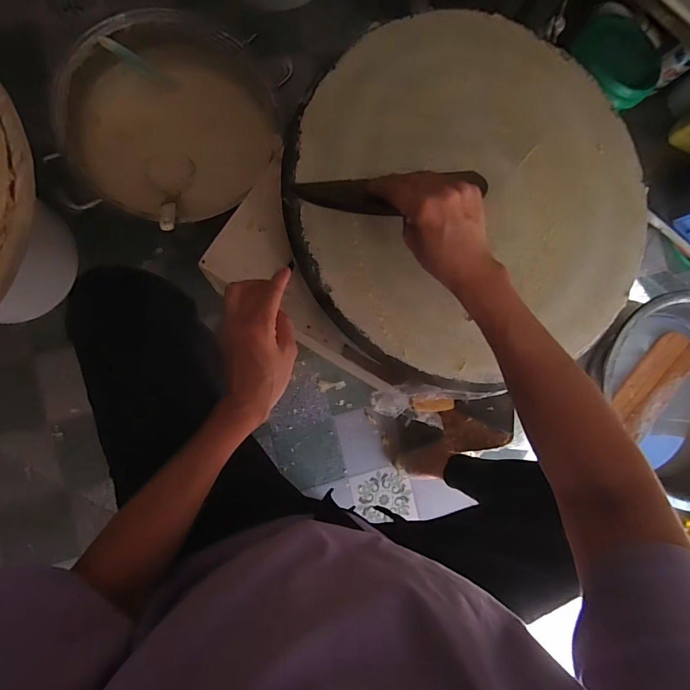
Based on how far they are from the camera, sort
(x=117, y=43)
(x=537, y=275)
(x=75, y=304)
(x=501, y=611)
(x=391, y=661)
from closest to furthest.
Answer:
(x=391, y=661), (x=501, y=611), (x=75, y=304), (x=537, y=275), (x=117, y=43)

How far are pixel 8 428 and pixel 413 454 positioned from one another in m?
0.862

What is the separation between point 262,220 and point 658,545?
62.0 centimetres

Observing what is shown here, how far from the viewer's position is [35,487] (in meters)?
0.792

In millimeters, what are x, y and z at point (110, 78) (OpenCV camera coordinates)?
(-429, -488, 719)

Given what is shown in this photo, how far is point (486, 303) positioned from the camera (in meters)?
0.347

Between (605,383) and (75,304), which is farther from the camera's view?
(605,383)

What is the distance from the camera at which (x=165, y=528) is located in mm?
349

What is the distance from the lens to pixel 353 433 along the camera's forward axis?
915mm

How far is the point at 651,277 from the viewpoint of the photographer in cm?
110.9

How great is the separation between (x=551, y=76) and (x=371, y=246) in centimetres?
35.4

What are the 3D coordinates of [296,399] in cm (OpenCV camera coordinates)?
(-11.0, 12.2, 89.0)

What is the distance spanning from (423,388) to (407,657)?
0.459 metres

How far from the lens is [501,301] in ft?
1.142

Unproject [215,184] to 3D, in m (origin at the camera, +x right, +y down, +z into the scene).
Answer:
(-0.261, -0.323, 0.792)

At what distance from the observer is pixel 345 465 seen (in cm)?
90.7

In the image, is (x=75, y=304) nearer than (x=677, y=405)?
Yes

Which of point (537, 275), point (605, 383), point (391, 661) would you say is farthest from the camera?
point (605, 383)

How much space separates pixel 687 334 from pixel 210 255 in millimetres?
846

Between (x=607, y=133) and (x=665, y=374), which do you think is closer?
(x=607, y=133)

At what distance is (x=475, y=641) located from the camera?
0.229 meters

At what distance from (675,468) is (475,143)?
735mm

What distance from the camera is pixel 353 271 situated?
1.566 feet
